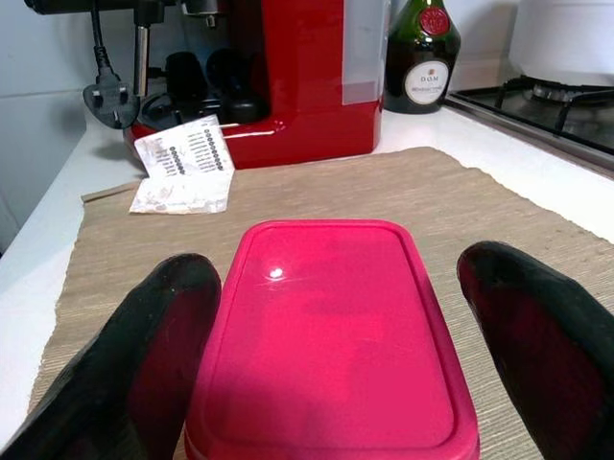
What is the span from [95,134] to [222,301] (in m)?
0.46

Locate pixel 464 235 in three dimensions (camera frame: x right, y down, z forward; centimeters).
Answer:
(10.4, 0.4, 26.6)

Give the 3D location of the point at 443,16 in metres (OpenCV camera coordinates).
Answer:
(0.159, -0.257, 0.471)

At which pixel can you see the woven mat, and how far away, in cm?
[537, 231], 26.7 cm

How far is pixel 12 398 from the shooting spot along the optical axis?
6.63 inches

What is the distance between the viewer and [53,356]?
0.608ft

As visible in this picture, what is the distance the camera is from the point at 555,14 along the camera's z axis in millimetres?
430

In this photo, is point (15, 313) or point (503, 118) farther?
point (503, 118)

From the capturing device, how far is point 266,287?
11.3 centimetres

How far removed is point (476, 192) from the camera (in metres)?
0.32

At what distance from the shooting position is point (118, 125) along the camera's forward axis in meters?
0.36

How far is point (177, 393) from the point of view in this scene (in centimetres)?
7.5

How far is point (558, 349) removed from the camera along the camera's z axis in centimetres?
6.5

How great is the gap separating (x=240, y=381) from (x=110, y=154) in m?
0.40

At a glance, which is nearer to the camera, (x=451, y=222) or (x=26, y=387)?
(x=26, y=387)

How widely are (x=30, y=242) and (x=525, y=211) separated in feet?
1.18

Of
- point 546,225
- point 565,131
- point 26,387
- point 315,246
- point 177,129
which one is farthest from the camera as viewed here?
point 565,131

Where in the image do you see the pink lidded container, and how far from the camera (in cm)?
(332, 334), 9.8 cm
